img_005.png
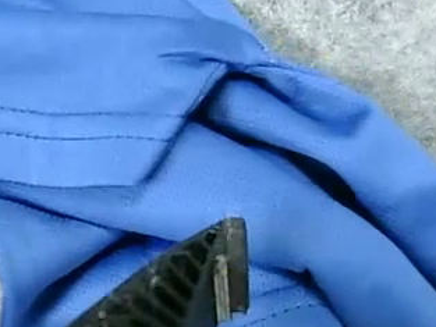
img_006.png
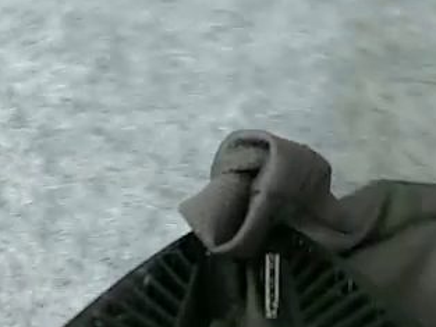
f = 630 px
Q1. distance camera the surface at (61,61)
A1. approx. 0.185 m

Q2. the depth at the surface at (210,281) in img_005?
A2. approx. 0.117 m

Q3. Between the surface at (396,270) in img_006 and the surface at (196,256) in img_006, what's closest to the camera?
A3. the surface at (196,256) in img_006

